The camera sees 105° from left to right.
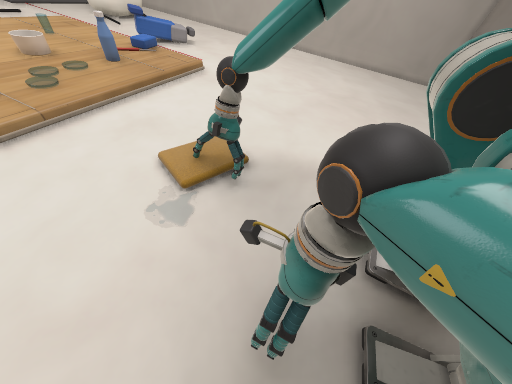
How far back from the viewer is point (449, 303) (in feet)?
0.24

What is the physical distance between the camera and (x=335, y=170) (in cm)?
11.1

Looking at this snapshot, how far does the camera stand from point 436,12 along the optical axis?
1.48 metres

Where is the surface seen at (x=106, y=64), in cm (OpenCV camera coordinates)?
(-70.4, -60.0, 92.0)

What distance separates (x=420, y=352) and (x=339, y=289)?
0.500ft

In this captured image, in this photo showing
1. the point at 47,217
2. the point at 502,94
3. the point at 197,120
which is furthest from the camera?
the point at 197,120

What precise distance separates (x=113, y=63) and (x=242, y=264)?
113.9 cm

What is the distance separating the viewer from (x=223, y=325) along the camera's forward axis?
348mm

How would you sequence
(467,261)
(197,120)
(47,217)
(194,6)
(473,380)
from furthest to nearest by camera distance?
(194,6), (197,120), (47,217), (473,380), (467,261)

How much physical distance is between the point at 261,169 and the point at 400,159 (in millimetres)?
562

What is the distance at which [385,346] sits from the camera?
0.34 metres

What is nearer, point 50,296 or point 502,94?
point 502,94

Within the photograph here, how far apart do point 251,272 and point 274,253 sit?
0.232 ft

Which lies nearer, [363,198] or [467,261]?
[467,261]

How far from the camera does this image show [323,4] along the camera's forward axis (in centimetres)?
32.9

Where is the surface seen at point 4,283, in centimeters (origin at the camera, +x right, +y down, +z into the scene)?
(-44.1, 16.0, 34.3)

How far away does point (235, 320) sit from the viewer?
356mm

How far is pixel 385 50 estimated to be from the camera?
1727 millimetres

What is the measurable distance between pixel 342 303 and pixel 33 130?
990 millimetres

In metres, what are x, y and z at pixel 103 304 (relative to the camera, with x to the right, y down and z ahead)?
(-0.268, 0.198, 0.343)

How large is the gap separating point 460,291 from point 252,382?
360 millimetres

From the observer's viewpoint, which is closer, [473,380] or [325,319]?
[473,380]

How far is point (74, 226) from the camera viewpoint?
16.89 inches
